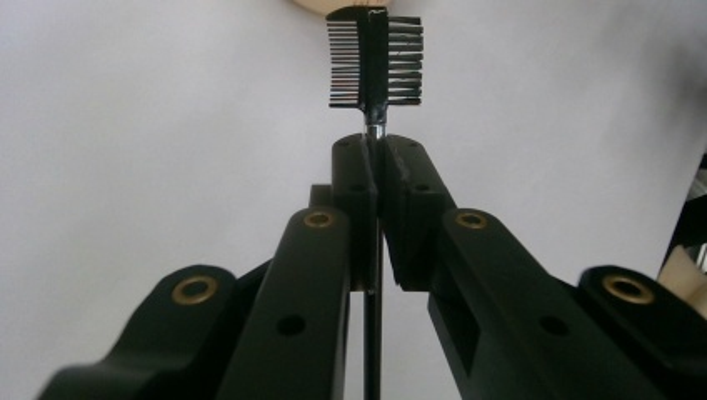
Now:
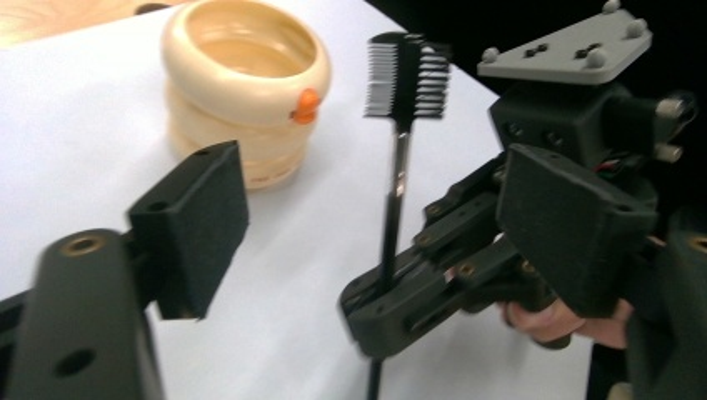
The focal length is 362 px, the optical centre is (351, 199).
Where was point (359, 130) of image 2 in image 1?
out of view
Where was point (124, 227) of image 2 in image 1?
[222, 51]
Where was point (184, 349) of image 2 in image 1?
[298, 175]
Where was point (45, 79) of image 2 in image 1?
out of view
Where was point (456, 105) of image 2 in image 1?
out of view
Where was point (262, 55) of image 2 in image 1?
out of view
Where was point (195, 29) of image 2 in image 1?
out of view
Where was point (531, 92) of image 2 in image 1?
moved
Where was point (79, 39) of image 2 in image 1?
out of view
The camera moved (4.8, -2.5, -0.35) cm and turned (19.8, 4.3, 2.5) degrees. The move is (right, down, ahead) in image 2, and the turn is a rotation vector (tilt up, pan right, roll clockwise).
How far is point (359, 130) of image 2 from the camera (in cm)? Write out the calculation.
Same point in image 1: out of view, so can't triangulate
Estimated depth ~ 34.8 cm
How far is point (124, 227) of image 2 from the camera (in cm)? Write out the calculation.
Same point in image 1: (222, 51)
Lens distortion: small
With the camera's turn undone = (222, 51) rotated by (-19.8, -4.3, -2.5) degrees = (198, 187)
Disparity in x = 198 - 124 = 74 px
Pixels from centre = 198 - 351 = -153 px
Depth = (focal length * move right - pixels from centre * move ahead) / disparity = (362 * 4.8 - (-153) * (-0.35)) / 74 = (1737.6 - 53.55) / 74 = 1684.05 / 74 = 22.8 cm
